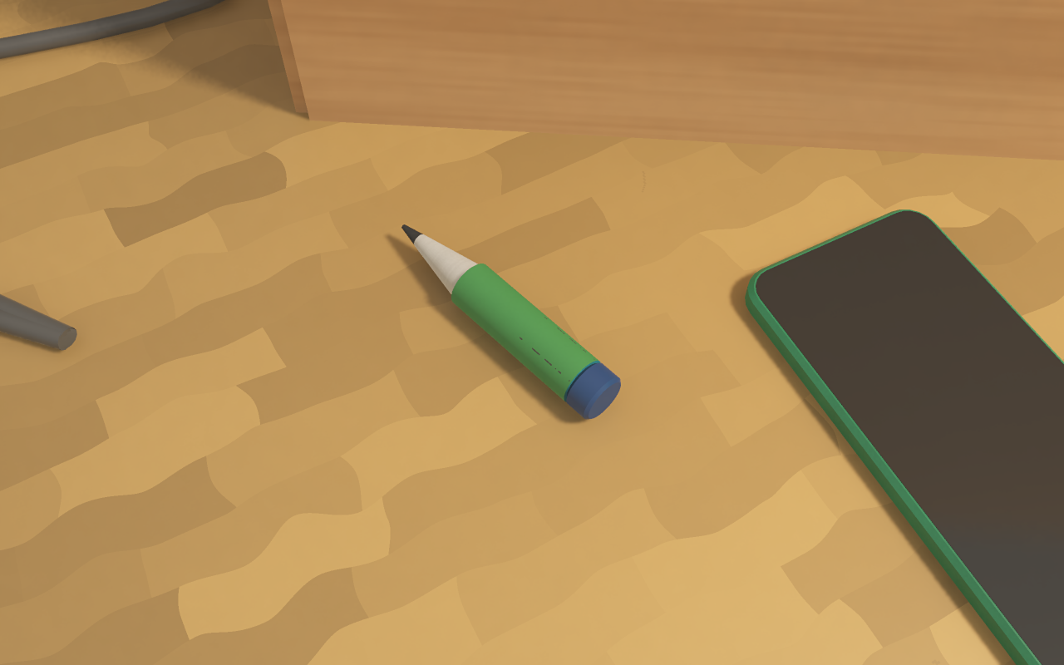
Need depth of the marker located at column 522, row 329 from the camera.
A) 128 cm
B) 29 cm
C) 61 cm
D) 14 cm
B
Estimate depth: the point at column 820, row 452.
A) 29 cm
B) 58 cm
A
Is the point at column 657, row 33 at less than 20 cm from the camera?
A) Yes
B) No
B
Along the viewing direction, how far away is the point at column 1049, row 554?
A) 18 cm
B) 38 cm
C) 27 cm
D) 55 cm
C
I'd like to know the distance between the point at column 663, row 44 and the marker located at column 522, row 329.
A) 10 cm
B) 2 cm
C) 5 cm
A
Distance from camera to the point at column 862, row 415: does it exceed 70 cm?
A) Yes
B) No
B
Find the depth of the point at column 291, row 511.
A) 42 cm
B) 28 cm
B
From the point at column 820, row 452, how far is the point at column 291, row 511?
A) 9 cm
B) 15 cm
B
